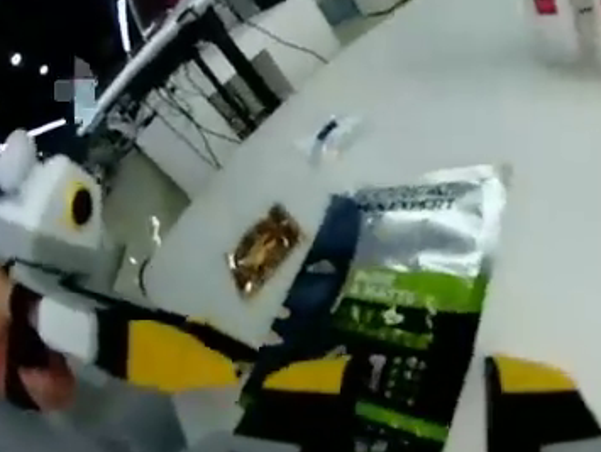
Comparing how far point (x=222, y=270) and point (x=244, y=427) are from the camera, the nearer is point (x=244, y=427).
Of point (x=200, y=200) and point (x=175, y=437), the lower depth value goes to point (x=175, y=437).
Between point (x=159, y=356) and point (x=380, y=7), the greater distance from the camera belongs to point (x=380, y=7).
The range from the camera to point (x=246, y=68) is 672 mm.
